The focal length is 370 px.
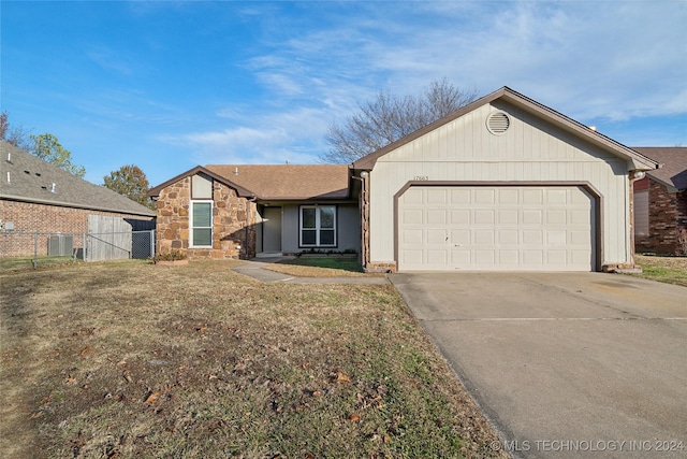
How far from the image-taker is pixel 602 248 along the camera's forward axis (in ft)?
34.1

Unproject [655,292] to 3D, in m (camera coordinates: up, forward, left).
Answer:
(-1.29, 7.60, -6.37)

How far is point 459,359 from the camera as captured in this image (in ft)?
13.4

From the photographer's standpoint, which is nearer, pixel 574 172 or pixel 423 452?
pixel 423 452

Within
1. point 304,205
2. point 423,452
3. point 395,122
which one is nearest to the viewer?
point 423,452

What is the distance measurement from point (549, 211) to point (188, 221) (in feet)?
42.2

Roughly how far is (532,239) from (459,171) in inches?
111

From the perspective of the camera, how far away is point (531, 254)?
416 inches

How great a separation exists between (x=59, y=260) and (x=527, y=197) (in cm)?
1661

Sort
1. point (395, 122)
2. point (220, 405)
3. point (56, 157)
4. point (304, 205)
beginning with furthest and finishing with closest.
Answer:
1. point (56, 157)
2. point (395, 122)
3. point (304, 205)
4. point (220, 405)

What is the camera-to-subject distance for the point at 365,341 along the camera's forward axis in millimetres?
4547

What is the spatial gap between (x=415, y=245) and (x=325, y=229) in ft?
23.5

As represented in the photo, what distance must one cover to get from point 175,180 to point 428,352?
44.2 ft

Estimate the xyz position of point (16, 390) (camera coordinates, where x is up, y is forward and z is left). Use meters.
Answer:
(-1.43, 3.30, 2.90)

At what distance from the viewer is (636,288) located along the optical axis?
26.5ft

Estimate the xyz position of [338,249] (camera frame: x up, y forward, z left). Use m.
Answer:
(-0.93, 17.00, 0.22)

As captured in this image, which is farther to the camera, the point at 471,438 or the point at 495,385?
the point at 495,385

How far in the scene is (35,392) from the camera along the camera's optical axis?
3.26 m

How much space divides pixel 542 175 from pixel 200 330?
9.82 metres

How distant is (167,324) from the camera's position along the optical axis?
5301 mm

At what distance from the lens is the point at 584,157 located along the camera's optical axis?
414 inches

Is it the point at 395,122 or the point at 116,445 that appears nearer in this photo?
the point at 116,445

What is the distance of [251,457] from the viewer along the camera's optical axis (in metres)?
2.34
